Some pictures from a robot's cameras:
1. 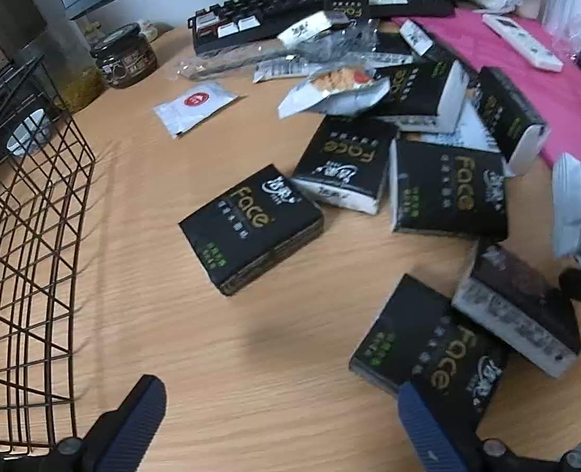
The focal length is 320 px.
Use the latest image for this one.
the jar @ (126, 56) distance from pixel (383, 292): 0.36m.
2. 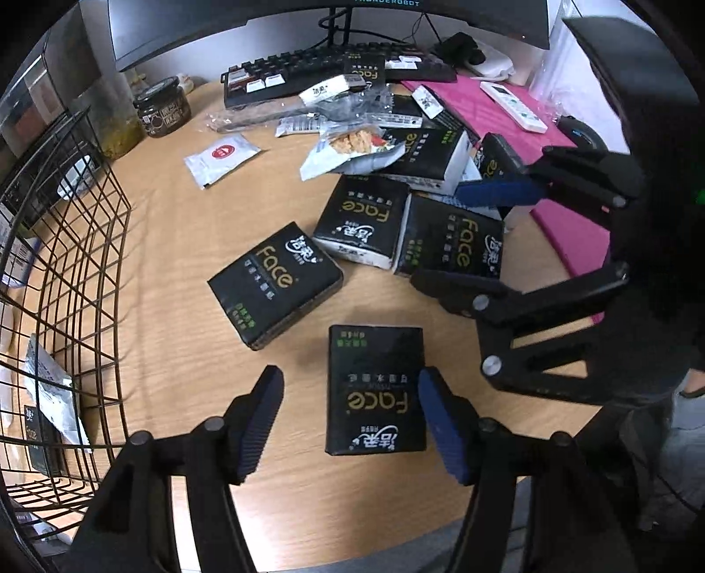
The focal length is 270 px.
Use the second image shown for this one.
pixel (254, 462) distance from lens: 0.07m.
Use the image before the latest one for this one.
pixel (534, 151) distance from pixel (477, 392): 0.15m.
